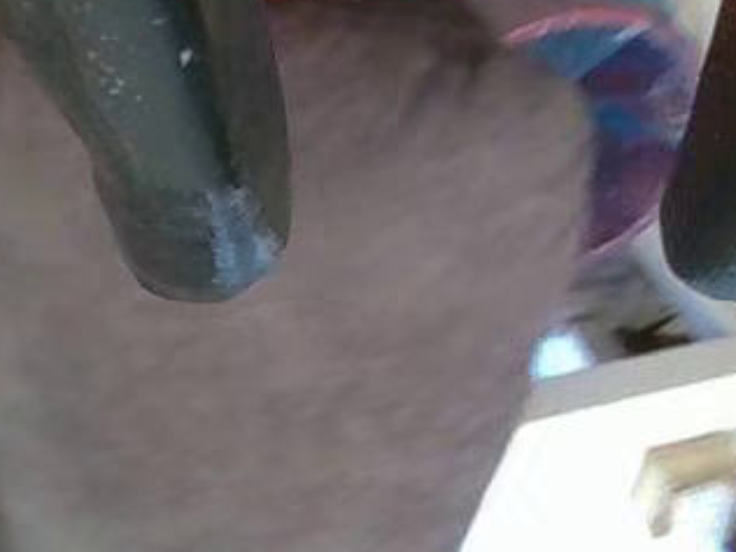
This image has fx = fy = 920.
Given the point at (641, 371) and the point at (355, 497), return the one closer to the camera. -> I'd say the point at (355, 497).
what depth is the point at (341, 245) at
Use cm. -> Close to 32.9 centimeters.
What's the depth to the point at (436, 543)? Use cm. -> About 49.6 centimeters.
